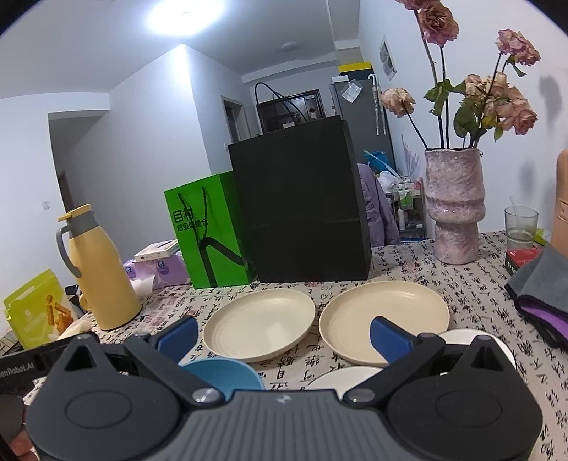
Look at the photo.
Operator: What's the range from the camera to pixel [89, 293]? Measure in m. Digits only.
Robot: 0.53
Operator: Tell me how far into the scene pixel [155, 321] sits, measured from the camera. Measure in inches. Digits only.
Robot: 23
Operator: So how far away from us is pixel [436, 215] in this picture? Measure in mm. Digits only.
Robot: 488
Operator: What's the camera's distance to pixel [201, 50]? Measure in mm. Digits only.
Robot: 2630
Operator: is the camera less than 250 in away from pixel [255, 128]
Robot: yes
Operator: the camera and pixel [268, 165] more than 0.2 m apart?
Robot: yes
